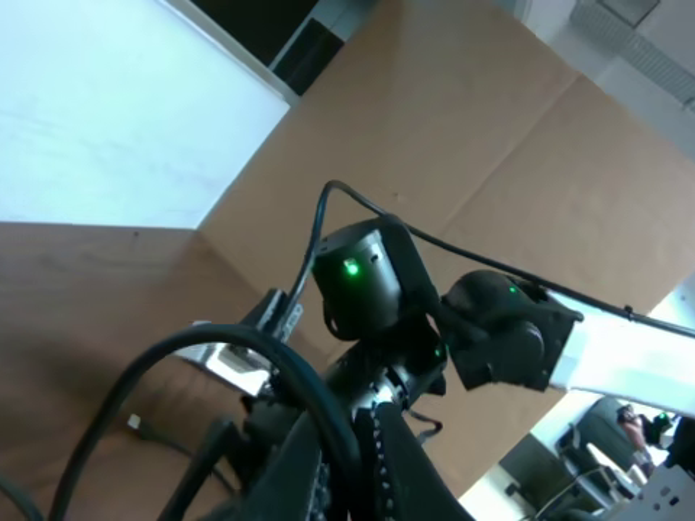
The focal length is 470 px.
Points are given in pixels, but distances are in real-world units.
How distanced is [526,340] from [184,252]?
812 millimetres

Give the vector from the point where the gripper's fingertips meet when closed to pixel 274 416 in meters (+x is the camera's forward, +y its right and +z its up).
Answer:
(0.184, -0.044, -0.058)

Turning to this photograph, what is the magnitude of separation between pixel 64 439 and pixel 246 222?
0.67 meters

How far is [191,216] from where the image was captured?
1.03 meters

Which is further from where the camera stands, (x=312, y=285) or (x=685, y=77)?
(x=685, y=77)

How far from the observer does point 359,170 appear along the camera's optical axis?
0.99 meters

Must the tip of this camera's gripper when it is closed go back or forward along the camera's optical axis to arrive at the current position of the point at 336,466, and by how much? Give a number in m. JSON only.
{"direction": "back", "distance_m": 0.020}

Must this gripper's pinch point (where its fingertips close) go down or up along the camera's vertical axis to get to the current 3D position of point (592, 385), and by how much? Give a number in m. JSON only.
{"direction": "down", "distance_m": 0.048}

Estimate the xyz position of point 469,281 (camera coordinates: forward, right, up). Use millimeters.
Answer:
(332, 86, -15)

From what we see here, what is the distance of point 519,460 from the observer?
8.194 ft

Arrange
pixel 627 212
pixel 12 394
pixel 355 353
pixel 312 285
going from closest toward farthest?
pixel 355 353 → pixel 12 394 → pixel 627 212 → pixel 312 285

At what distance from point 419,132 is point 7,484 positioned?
2.765 feet

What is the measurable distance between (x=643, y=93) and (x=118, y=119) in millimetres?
2869

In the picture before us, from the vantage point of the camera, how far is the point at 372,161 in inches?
38.77

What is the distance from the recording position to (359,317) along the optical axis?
0.970 ft

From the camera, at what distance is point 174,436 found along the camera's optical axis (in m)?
0.54

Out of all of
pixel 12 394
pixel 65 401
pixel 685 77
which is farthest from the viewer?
pixel 685 77

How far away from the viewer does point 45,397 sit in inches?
18.38

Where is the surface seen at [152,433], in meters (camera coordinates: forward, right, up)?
(0.521, -0.215, -0.191)

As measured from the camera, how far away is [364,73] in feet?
3.22

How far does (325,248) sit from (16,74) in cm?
45.5

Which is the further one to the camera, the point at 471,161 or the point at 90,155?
the point at 471,161

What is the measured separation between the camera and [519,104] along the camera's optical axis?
0.91 m

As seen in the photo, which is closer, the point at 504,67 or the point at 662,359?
the point at 662,359

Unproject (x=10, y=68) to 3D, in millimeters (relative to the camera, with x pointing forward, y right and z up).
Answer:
(511, -365, 208)

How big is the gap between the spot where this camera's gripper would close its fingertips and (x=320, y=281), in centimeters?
20.7

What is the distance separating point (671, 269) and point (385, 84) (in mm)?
655
